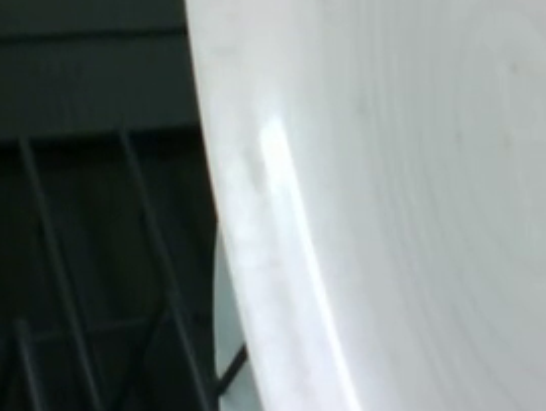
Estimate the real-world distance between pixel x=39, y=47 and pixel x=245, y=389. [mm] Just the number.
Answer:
139
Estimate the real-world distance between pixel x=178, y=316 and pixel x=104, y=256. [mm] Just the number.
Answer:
29
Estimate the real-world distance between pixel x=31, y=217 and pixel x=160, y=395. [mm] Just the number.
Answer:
64
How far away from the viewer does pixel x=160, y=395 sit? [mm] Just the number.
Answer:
320
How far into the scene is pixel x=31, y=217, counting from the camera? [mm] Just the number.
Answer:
343
